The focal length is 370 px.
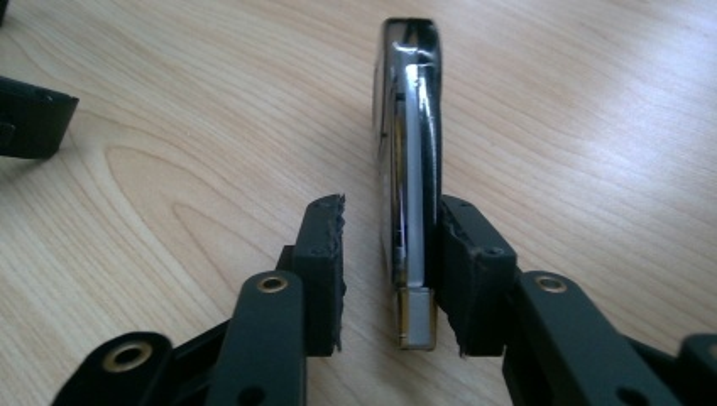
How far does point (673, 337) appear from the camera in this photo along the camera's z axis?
10.8 centimetres

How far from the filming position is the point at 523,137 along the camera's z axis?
0.153 m

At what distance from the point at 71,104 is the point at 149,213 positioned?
1.84 inches

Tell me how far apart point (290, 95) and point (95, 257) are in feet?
0.306

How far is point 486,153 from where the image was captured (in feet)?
0.481

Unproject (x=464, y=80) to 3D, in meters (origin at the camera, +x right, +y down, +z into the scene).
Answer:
(0.051, -0.058, 0.172)

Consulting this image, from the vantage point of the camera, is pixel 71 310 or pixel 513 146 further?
pixel 513 146

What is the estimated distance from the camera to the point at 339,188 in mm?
131

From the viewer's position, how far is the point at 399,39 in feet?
0.321

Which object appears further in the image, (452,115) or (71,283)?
(452,115)

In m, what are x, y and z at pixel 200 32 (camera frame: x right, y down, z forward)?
(-0.077, -0.084, 0.179)

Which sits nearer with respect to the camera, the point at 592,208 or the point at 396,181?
the point at 396,181

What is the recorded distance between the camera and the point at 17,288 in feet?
0.343

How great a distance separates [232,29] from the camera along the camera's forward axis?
0.182m

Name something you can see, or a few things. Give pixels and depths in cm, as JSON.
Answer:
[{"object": "metal clip", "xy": [408, 170], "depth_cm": 8.4}]

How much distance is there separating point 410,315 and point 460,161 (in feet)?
0.261

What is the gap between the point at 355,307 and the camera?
0.354ft
